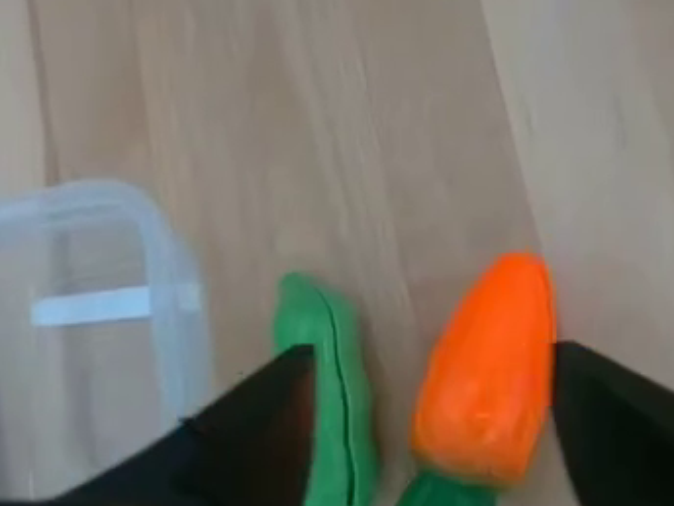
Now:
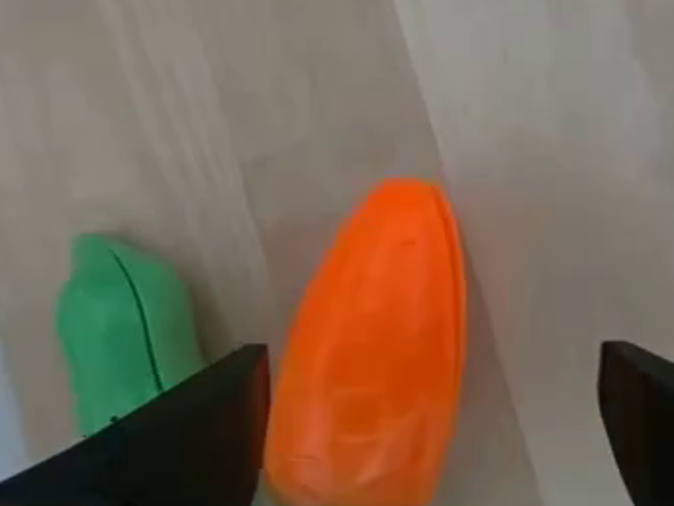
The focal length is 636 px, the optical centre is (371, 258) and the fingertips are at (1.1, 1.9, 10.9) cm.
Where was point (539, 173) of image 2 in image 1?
[609, 258]
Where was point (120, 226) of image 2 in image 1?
[312, 272]
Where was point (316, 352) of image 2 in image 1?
[453, 365]
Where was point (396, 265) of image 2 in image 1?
[511, 307]
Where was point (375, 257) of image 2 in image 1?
[497, 305]
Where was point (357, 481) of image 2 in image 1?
[482, 446]
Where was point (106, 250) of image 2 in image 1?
[311, 285]
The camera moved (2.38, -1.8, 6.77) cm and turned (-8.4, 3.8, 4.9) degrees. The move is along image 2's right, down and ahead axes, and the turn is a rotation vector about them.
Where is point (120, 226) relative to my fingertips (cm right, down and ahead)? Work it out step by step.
Same point in image 1: (312, 272)
Lens distortion: small
Without the rotation = (312, 272) rotated by (8.4, -3.8, -4.9) degrees = (266, 185)
Parallax in x = 266 - 120 = 146 px
Pixels from centre = 266 - 371 = -105 px
Depth = (focal length * move right - pixels from centre * move ahead) / parallax = (636 * 2.38 - (-105) * 6.77) / 146 = (1513.68 - (-710.85)) / 146 = 2224.53 / 146 = 15.2 cm
Right of the camera = (x - centre x) * depth / focal length = (120 - 371) * 15.2 / 636 = -6.0 cm
Down from the camera = (y - centre y) * depth / focal length = (226 - 258) * 15.2 / 636 = -0.8 cm
Offset = (right, down, depth) - fingertips = (-6.0, -0.8, 15.2) - (1.1, 1.9, 10.9) = (-7.1, -2.7, 4.3) cm
Between the fingers? no
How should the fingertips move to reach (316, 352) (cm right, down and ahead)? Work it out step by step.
Same point in image 1: (453, 365)
Lens distortion: small
Without the rotation = (453, 365) rotated by (8.4, -3.8, -4.9) degrees = (414, 265)
Parallax in x = 414 - 316 = 98 px
Pixels from centre = 414 - 371 = 43 px
Depth = (focal length * move right - pixels from centre * move ahead) / parallax = (636 * 2.38 - 43 * 6.77) / 98 = (1513.68 - 291.11) / 98 = 1222.57 / 98 = 12.5 cm
Right of the camera = (x - centre x) * depth / focal length = (316 - 371) * 12.5 / 636 = -1.1 cm
Down from the camera = (y - centre y) * depth / focal length = (352 - 258) * 12.5 / 636 = 1.8 cm
Offset = (right, down, depth) - fingertips = (-1.1, 1.8, 12.5) - (1.1, 1.9, 10.9) = (-2.2, -0.1, 1.6) cm
Between the fingers? maybe
